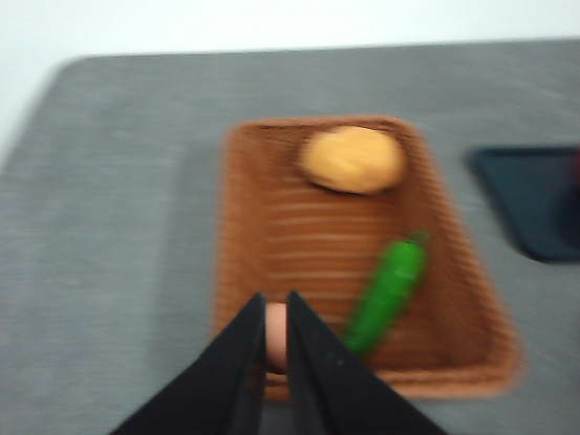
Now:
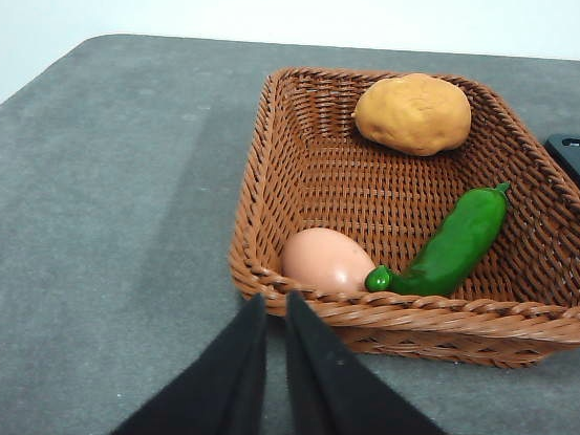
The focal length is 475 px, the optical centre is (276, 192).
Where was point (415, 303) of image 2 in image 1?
hidden
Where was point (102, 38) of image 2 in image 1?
[71, 67]
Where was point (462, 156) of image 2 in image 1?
[394, 192]
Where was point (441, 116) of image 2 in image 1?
[373, 168]
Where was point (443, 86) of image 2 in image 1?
[374, 139]
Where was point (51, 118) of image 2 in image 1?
[46, 179]
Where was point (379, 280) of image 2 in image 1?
hidden
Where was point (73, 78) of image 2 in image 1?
[55, 124]
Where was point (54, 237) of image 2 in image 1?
[73, 310]
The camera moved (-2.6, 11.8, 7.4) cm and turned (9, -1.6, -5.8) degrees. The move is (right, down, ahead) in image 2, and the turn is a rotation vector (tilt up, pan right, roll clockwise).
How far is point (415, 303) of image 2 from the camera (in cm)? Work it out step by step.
Match in image 1: hidden, so can't triangulate
Estimated depth ≈ 20.0 cm
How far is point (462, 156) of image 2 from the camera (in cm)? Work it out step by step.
Match in image 1: (394, 192)
Lens distortion: small
Corrected for the turn = (394, 192) rotated by (-9, 1.6, 5.8) degrees = (406, 280)
Disparity in y = 280 − 156 = 124 px
Pixels from centre = 280 − 192 = 88 px
Depth = (focal length × move down − pixels from centre × move ahead) / disparity = (475 × 11.8 − 88 × 7.4) / 124 = (5605 − 651.2) / 124 = 4953.8 / 124 = 40.0 cm
